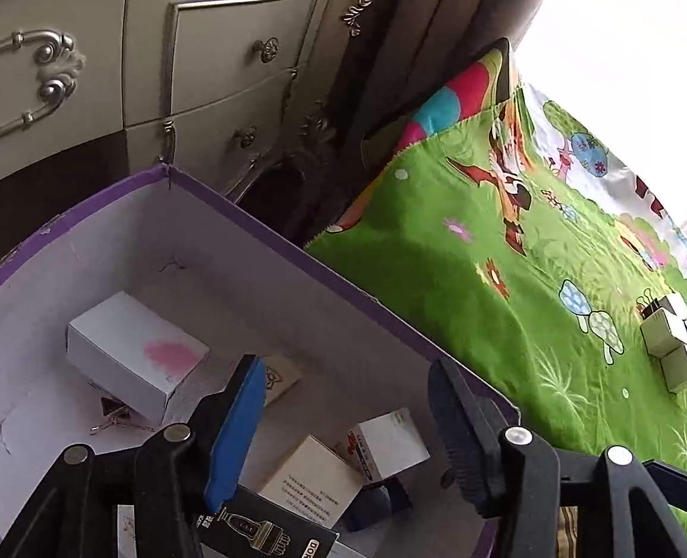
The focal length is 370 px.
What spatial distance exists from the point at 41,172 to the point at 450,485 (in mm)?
399

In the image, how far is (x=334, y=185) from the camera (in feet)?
2.070

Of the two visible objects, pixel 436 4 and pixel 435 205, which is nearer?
pixel 435 205

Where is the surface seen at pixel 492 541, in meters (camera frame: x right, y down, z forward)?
(0.080, 0.143, 0.149)

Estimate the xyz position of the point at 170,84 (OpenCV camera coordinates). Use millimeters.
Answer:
(-147, -163, 254)

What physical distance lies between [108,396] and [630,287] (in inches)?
22.50

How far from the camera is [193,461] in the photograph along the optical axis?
69mm

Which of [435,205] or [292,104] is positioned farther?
[292,104]

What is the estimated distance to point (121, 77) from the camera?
8.57 inches

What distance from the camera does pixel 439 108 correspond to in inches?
11.68

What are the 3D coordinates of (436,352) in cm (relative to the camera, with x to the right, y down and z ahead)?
(5.6, 4.4, 21.3)

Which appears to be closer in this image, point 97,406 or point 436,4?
point 97,406

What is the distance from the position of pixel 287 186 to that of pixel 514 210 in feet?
1.280

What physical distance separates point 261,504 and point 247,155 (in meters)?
0.395

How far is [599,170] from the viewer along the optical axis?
0.558m

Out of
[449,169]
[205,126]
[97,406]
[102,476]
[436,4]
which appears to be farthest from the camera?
[436,4]

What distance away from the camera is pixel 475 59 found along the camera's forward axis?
34.6 centimetres

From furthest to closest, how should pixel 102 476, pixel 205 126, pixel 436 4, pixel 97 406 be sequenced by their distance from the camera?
1. pixel 436 4
2. pixel 205 126
3. pixel 97 406
4. pixel 102 476

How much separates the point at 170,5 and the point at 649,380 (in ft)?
1.850

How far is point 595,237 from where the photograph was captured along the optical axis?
1.354 feet

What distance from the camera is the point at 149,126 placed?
27.1 centimetres

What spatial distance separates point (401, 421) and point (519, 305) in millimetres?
129

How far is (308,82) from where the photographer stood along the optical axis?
462mm
